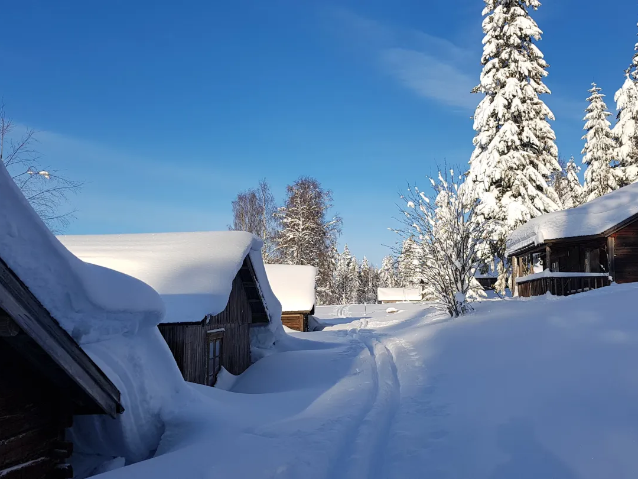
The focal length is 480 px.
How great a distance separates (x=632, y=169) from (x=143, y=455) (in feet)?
117

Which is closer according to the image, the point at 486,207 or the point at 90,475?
the point at 90,475

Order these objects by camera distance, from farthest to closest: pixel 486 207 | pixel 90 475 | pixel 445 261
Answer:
pixel 486 207, pixel 445 261, pixel 90 475

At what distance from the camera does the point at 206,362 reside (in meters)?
10.5

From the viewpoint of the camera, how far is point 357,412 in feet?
25.7

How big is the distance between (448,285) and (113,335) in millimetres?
14614

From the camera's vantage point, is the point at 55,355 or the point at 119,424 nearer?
the point at 55,355

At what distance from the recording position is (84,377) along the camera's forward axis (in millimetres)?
4644

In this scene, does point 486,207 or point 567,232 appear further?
point 486,207

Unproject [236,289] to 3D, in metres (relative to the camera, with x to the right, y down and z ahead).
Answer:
(-2.15, 1.31, 12.65)

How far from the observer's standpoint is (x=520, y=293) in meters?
24.3

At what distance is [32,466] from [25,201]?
9.18ft

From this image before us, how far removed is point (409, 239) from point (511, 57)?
40.5 ft

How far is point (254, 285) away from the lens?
13321mm

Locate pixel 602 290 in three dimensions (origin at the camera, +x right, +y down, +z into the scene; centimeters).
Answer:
(816, 148, 1361)

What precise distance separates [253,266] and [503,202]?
1673 cm

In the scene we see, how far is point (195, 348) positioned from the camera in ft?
32.4

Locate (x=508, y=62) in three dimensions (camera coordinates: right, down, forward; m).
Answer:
(10.10, -9.40, 25.29)

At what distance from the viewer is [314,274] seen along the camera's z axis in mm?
31431

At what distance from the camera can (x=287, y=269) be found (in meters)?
30.7

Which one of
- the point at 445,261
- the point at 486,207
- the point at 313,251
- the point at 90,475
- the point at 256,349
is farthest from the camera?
the point at 313,251

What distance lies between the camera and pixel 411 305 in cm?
4462

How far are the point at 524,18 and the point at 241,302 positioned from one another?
2215cm
